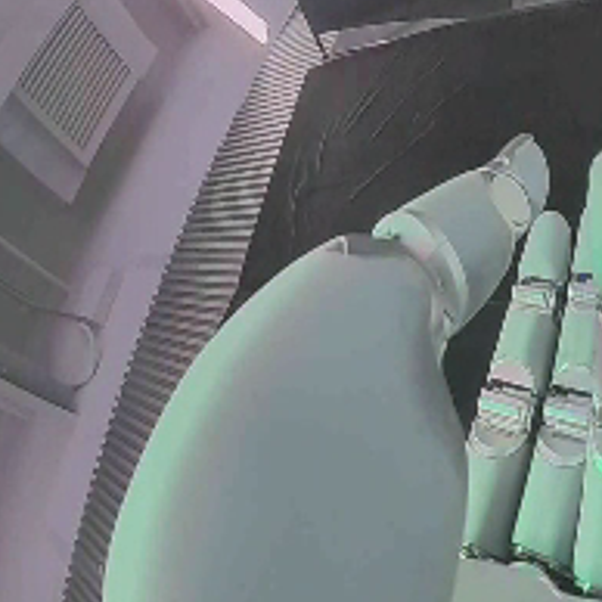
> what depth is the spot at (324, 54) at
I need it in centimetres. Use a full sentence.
The camera sees the spot at (324, 54) at a depth of 157.1 cm.
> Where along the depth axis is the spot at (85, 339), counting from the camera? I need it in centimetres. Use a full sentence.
The spot at (85, 339) appears at a camera distance of 169.4 cm.
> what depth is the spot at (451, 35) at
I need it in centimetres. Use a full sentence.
The distance from the camera to the spot at (451, 35) is 114.6 cm.
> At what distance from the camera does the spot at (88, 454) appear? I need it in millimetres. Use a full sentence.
Relative to the camera, the spot at (88, 454) sits at a depth of 1433 mm.
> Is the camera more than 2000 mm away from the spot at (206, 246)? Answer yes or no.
No
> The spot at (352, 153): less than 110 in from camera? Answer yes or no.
Yes
